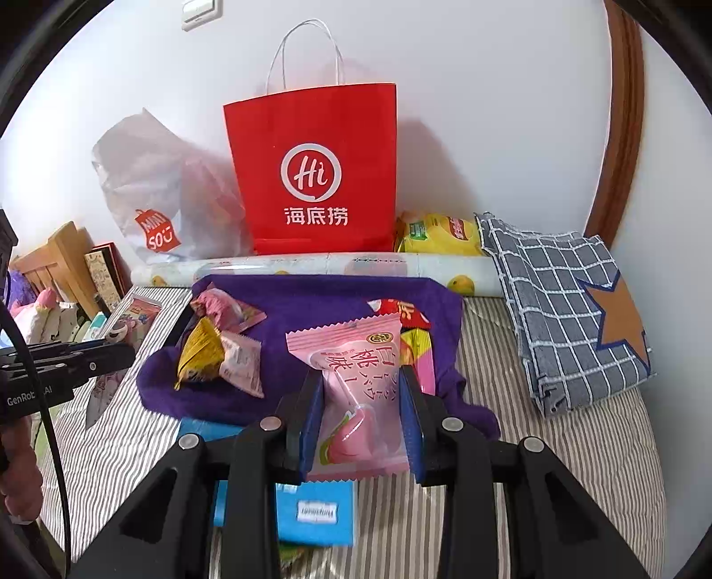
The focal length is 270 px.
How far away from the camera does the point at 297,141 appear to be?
29.8 cm

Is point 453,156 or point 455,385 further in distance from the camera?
point 453,156

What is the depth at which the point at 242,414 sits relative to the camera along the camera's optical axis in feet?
0.782

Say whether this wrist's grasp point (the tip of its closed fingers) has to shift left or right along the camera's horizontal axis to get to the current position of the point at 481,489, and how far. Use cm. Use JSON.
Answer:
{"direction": "right", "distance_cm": 2.6}

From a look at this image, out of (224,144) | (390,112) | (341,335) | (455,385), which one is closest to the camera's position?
(341,335)

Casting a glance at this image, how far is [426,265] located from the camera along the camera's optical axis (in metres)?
0.362

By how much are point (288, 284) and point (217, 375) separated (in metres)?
0.154

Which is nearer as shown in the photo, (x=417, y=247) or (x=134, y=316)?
(x=134, y=316)

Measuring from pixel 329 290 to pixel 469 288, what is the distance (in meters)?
0.192

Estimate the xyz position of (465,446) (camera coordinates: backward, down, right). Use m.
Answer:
(-0.063, 0.039, 0.028)

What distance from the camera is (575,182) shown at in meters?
0.393

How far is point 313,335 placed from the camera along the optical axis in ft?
0.389

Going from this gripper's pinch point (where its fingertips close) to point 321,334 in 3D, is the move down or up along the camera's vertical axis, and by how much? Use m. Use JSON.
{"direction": "up", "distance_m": 0.023}

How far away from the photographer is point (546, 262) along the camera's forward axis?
0.350m

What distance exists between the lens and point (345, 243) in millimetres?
396

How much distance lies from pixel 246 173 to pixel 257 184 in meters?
0.023

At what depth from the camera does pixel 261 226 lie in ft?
1.298

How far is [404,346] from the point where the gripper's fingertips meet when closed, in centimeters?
13.0

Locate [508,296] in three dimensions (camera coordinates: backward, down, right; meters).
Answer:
(-0.329, -0.009, 0.196)

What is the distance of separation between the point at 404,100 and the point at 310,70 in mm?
164

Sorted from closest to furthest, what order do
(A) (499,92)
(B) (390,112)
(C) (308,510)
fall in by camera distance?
(C) (308,510) < (B) (390,112) < (A) (499,92)

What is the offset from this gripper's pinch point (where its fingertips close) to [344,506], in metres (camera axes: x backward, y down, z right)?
(-0.017, 0.098, -0.013)

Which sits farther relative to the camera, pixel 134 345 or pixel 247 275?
pixel 247 275

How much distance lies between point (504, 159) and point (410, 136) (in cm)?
17.6

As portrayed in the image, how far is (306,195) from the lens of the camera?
1.154 feet

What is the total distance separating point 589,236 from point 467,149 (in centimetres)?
35.1

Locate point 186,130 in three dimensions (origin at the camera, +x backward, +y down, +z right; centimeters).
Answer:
(-37.4, -33.9, -34.4)
